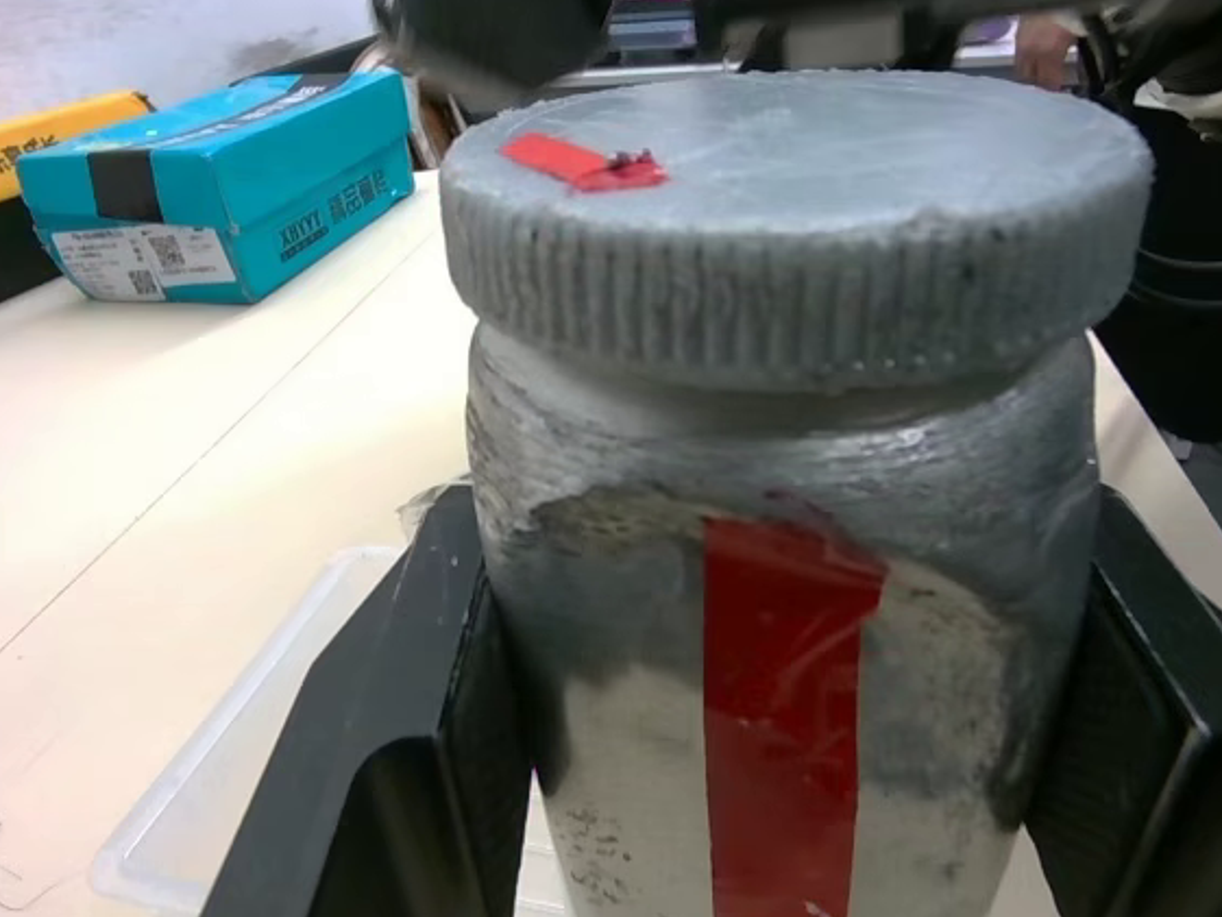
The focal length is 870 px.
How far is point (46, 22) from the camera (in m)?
0.84
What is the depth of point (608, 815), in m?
0.07
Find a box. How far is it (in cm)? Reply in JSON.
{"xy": [208, 199], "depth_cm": 54.9}
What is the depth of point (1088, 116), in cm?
6.7
